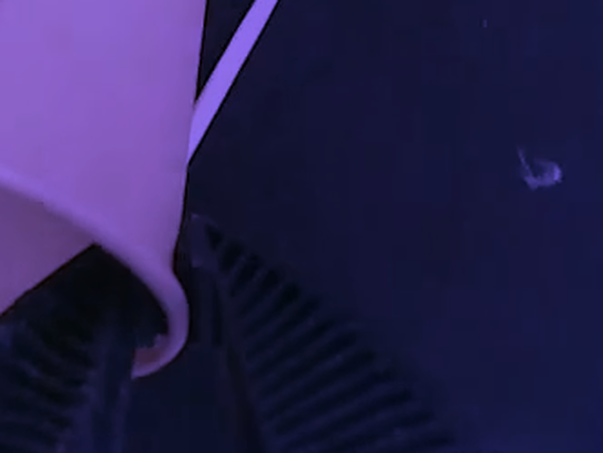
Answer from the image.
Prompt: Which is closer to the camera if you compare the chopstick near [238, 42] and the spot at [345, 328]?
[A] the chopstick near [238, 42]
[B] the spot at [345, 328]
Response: B

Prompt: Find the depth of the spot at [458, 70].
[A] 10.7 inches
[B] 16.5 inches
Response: A

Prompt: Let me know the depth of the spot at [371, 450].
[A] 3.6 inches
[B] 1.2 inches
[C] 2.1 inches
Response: A

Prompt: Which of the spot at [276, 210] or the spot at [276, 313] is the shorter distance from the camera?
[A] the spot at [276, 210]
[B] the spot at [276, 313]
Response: B

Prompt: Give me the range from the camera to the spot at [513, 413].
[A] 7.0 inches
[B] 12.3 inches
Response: B

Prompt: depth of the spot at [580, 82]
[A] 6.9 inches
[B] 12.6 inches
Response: B

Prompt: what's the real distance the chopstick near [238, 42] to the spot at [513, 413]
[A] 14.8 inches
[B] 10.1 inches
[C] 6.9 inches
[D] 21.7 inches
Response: C

